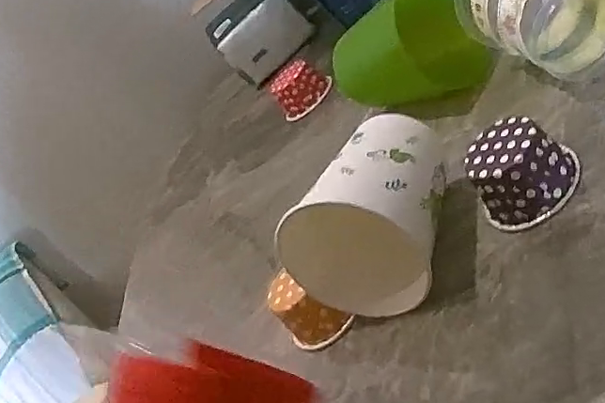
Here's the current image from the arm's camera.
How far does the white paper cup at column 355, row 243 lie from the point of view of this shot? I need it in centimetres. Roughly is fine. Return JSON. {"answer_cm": 30}
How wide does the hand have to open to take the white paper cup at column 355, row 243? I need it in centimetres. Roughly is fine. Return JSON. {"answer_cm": 6}
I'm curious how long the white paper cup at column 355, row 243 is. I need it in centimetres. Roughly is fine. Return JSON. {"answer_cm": 9}
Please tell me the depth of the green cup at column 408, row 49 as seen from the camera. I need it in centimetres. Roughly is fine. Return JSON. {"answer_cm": 37}
